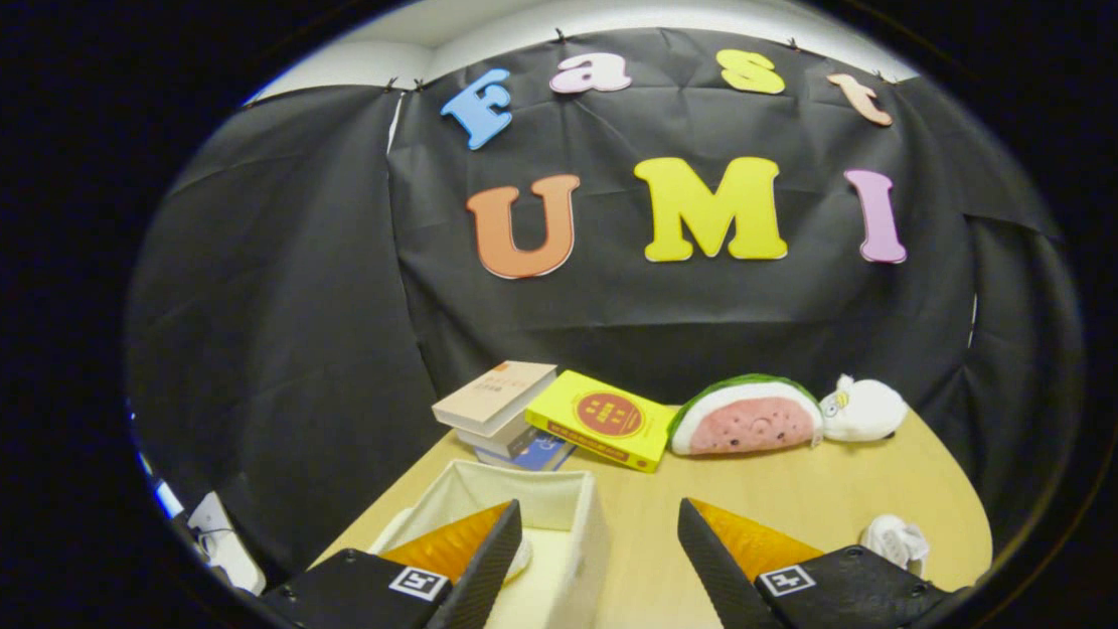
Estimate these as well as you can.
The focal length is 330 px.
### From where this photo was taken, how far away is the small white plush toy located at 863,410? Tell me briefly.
About 46.6 cm from the camera.

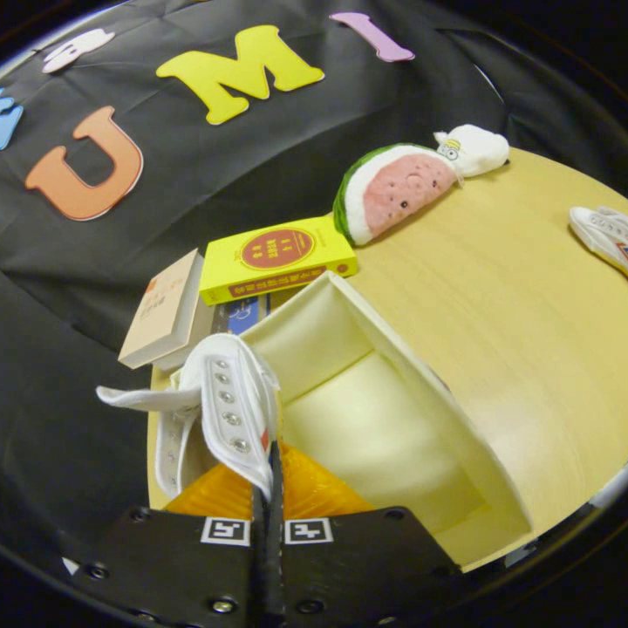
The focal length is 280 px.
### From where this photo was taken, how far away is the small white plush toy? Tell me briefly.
About 36.3 cm from the camera.

